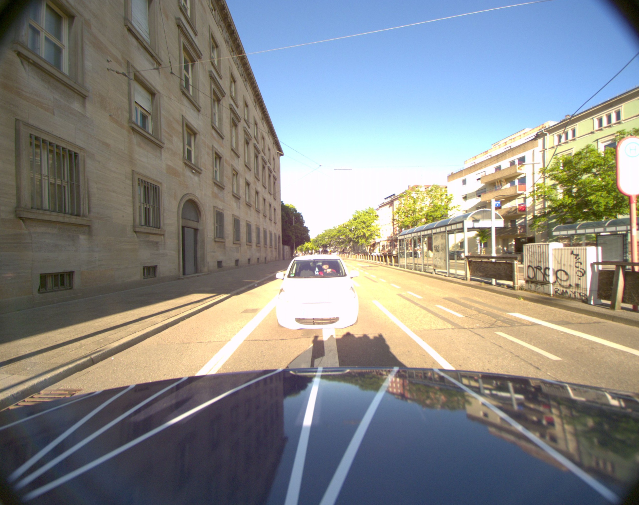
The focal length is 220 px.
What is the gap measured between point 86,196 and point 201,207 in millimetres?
6754

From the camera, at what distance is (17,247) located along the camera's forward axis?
5507mm

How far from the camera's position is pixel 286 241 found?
53.8m

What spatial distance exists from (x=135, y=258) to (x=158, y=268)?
1350 mm

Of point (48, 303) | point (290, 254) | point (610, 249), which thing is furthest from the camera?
point (290, 254)

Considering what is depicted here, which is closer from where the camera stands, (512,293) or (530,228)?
(512,293)

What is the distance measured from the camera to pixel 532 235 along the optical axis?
96.7 feet

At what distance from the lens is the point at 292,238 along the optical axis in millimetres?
52467

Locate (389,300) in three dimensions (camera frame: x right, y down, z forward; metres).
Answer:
(2.30, 1.51, 7.49)

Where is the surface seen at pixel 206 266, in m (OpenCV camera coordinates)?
(-7.27, 0.74, 14.27)

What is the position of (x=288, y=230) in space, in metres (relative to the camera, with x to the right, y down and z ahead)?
(-7.45, -5.69, 51.81)

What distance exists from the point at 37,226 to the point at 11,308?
81.0 inches

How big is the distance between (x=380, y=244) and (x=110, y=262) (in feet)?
222

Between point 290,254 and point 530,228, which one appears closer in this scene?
point 530,228

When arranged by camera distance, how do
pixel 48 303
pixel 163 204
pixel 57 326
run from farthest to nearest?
pixel 163 204, pixel 48 303, pixel 57 326

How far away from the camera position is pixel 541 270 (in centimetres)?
625

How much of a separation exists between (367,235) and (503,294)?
6085cm

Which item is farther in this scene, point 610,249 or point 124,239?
point 610,249

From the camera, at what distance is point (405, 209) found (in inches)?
1886

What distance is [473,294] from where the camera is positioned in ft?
25.7

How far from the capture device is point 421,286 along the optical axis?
388 inches

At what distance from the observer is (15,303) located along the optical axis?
543 centimetres

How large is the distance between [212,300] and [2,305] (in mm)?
4469
